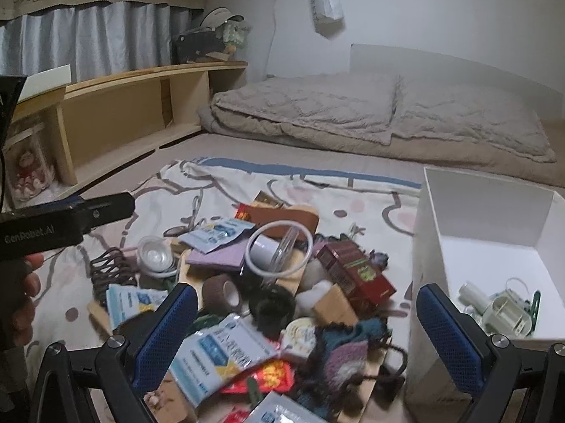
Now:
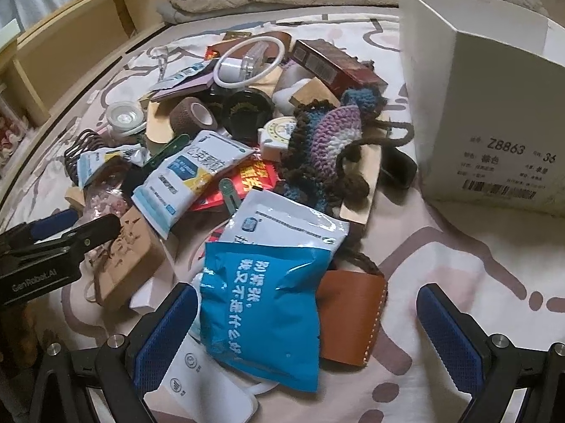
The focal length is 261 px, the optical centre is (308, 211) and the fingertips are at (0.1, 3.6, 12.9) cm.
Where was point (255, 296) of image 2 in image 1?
out of view
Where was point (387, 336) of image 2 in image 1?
out of view
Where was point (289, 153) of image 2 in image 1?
[306, 370]
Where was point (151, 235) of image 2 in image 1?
[184, 404]
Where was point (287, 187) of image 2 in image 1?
[300, 393]
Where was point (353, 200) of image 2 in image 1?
[349, 410]
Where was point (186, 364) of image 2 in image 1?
out of view
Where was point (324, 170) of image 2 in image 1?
[331, 386]
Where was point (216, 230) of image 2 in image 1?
[238, 409]
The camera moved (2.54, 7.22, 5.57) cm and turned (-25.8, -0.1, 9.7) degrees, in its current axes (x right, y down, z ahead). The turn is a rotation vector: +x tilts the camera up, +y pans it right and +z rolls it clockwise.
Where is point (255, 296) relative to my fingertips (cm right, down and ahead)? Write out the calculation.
In image 1: out of view, so can't triangulate
Depth by eye ≈ 10.5 cm
Right of the camera ≈ -2.3 cm
Down from the camera ≈ 3.6 cm
Offset = (right, down, depth) - fingertips = (-2.3, 3.6, 10.5) - (0.1, 3.6, 12.9) = (-2.4, 0.0, -2.4) cm
Between the fingers? maybe
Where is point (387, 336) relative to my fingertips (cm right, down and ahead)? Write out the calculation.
In image 1: out of view, so can't triangulate
Depth by eye ≈ 11.5 cm
Right of the camera ≈ 3.9 cm
Down from the camera ≈ 6.2 cm
Offset = (right, down, depth) - fingertips = (3.9, 6.2, 11.5) - (0.1, 3.6, 12.9) = (3.8, 2.6, -1.4) cm
Between the fingers? no
